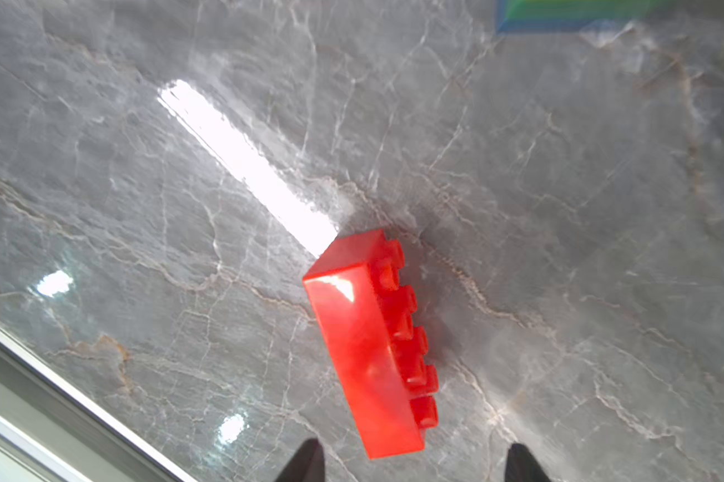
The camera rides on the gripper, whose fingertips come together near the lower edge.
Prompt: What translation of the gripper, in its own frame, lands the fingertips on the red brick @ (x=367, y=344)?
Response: 1.3 centimeters to the left, 1.8 centimeters up, 2.2 centimeters forward

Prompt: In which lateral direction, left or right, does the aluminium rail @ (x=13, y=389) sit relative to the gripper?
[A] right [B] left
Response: B

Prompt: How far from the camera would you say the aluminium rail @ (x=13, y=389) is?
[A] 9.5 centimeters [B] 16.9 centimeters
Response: B

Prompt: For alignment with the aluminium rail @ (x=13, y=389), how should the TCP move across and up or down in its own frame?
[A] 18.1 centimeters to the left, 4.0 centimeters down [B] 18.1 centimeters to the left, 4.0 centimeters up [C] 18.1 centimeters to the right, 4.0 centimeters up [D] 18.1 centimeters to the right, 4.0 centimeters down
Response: A

